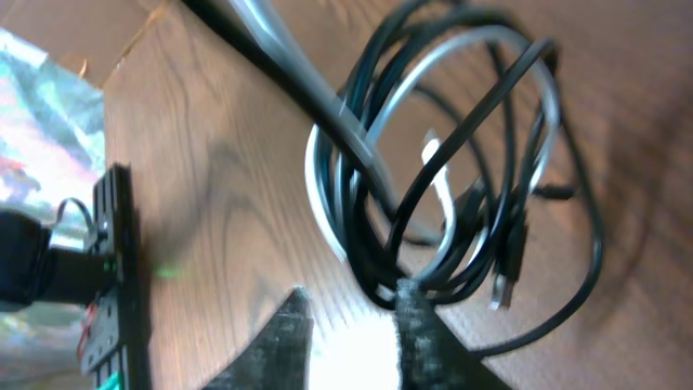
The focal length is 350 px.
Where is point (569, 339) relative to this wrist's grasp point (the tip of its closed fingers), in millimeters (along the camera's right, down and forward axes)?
(121, 43, 91)

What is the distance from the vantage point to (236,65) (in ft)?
1.585

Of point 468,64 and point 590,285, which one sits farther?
point 468,64

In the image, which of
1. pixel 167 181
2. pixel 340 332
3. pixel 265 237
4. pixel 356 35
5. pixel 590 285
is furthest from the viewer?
pixel 167 181

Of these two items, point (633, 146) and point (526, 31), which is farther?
point (526, 31)

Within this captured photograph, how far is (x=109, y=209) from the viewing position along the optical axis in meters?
0.486

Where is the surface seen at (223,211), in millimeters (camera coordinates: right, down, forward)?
(-132, 20, 386)

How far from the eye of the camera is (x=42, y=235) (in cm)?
36.7

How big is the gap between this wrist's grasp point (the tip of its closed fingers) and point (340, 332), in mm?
179

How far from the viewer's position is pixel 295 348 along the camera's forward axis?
7.8cm

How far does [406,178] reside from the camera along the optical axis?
274 mm

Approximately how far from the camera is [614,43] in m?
0.225

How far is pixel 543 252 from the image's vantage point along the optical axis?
206 millimetres

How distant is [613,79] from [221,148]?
385mm

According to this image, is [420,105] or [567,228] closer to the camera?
[567,228]

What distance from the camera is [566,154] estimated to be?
218 mm

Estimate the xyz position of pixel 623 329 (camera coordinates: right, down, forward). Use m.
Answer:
(0.141, 0.069, 0.175)

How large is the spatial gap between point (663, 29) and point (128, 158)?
658 millimetres

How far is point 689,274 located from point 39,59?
1023 mm

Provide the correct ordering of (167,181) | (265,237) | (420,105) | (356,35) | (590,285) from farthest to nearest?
(167,181), (356,35), (265,237), (420,105), (590,285)

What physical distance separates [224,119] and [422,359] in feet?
1.443

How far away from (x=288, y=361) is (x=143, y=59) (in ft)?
2.625

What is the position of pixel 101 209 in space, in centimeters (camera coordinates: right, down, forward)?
(-35.2, 2.4, 50.6)

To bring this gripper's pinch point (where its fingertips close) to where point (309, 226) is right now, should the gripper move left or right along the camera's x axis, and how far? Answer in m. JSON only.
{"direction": "left", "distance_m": 0.030}

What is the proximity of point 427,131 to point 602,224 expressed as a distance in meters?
0.133

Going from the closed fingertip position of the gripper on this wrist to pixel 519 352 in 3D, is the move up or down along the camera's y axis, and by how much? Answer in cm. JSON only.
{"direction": "down", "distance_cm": 5.5}

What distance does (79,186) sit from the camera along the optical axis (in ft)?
3.117
